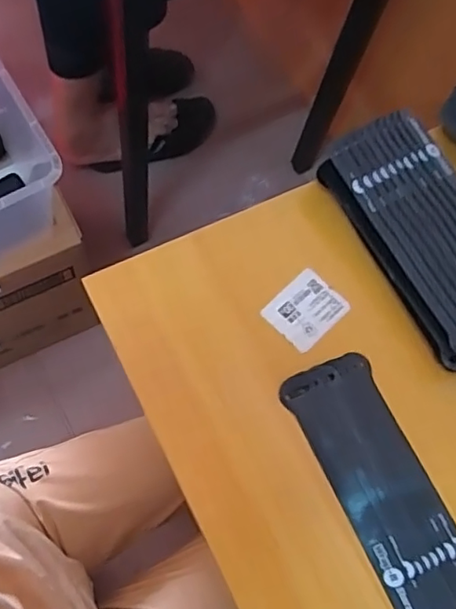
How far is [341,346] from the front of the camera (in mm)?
456

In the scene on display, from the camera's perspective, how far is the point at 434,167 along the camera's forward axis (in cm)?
48.2

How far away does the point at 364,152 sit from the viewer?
480mm

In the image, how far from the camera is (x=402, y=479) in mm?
421

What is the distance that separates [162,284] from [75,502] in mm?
203

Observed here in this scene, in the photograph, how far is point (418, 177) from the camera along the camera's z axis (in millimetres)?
477

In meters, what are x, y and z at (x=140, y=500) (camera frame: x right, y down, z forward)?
(-0.080, 0.177, 0.467)

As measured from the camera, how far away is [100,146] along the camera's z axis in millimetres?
1035

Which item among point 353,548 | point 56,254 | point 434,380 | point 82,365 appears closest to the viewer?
point 353,548

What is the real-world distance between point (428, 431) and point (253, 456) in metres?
0.134

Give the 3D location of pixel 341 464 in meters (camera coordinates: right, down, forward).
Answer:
(0.083, 0.123, 0.420)

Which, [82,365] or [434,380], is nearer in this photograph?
[434,380]

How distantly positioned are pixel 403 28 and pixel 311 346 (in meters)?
0.604

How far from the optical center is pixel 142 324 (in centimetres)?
43.9

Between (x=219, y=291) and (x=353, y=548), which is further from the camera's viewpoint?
(x=219, y=291)

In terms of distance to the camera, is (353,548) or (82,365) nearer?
(353,548)

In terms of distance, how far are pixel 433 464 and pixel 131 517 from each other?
254 mm

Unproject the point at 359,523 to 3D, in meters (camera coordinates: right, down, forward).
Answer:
(0.095, 0.164, 0.406)

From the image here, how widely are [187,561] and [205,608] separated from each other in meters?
0.053

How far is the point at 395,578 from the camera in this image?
0.388 metres

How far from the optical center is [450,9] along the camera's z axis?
842 mm

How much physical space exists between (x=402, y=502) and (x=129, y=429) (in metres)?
0.240

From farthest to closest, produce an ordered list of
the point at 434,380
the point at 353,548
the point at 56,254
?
the point at 56,254
the point at 434,380
the point at 353,548
